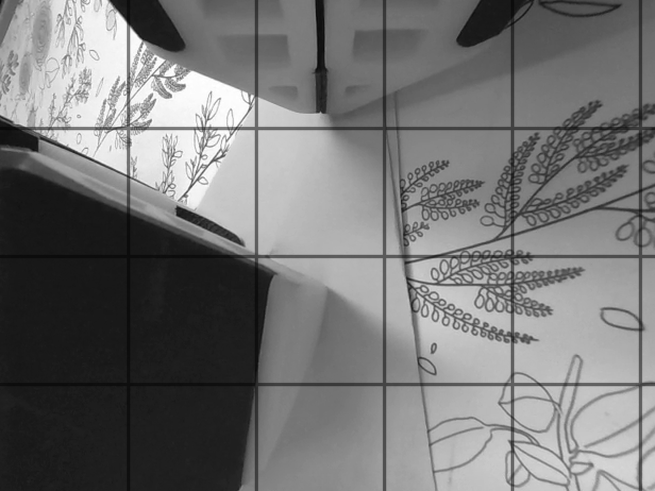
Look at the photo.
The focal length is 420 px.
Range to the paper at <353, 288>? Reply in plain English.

The camera sees the paper at <353, 288> at a depth of 94 millimetres.

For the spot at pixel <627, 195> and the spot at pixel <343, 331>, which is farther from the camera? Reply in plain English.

Of the spot at pixel <627, 195> and the spot at pixel <343, 331>, the one farther from the camera is the spot at pixel <343, 331>.

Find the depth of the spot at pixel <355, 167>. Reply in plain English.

Judging by eye, the spot at pixel <355, 167> is 93 millimetres from the camera.

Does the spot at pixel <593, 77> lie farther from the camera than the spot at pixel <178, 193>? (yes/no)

no

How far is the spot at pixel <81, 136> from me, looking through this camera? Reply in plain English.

The range from the camera to the spot at pixel <81, 136> is 208 millimetres.

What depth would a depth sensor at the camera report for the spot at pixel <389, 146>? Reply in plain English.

In this image, the depth of the spot at pixel <389, 146> is roughly 88 millimetres.

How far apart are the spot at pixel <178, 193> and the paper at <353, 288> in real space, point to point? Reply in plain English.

As the crow flies, the spot at pixel <178, 193> to the paper at <353, 288> is 83 millimetres.

